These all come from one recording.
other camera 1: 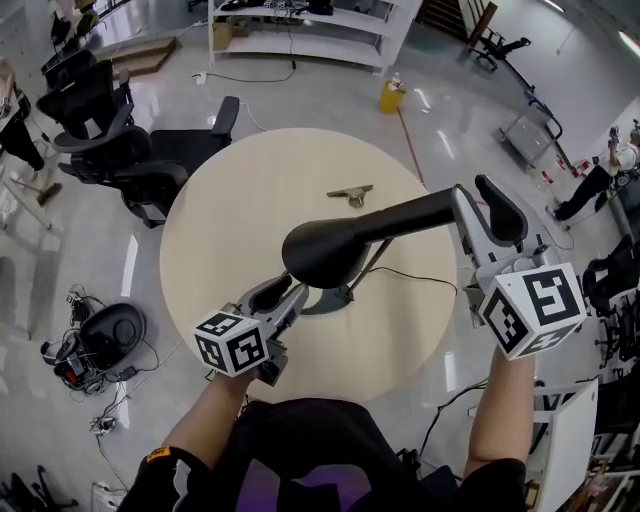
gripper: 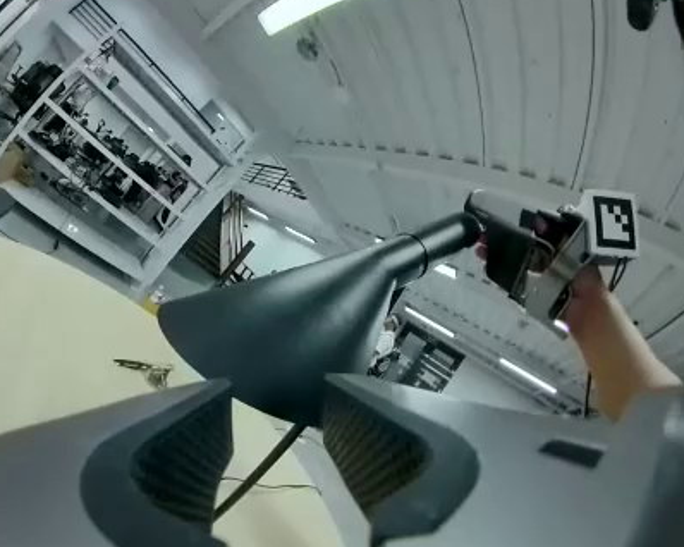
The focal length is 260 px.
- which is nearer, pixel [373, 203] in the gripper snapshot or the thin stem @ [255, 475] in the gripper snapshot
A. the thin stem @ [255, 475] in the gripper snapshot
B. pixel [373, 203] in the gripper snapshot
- A.
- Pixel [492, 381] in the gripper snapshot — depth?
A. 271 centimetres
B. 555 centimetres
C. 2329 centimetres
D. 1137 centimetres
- B.
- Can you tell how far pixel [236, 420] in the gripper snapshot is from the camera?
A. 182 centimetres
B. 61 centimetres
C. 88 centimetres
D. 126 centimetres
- B.
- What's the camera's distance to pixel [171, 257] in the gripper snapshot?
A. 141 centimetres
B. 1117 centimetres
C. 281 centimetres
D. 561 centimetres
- C.
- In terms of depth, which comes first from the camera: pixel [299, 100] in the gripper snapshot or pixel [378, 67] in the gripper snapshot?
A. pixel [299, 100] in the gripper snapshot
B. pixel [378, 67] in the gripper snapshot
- B.
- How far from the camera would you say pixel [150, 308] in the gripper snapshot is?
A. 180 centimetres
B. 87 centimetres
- A.
